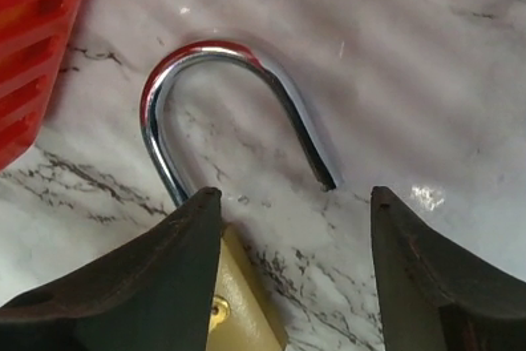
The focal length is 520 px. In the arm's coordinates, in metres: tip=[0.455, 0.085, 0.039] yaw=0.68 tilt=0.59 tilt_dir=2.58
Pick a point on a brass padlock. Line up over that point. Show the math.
Brass padlock: at (249, 335)
Spot straight below the gripper: (309, 171)
Offset right in the image ~ -0.021 m
Offset up in the image ~ -0.059 m
Image right, in the arm's axes = (cos(yaw), sin(yaw)) = (cos(0.68), sin(0.68)) = (0.778, 0.629)
Image up, in the arm's axes = (-sin(yaw), cos(yaw)) = (-0.629, 0.778)
Move = offset right * image right + offset up * image up = -0.021 * (0.778, 0.629) + (-0.059) * (-0.629, 0.778) = (0.021, -0.059) m
Goal = tip + move = (0.455, 0.085) + (0.021, -0.059) = (0.476, 0.026) m
Distance to move = sqrt(0.021**2 + (-0.059)**2) = 0.063 m
Lined up before moving (within 0.02 m)? 0.063 >= 0.02, so no
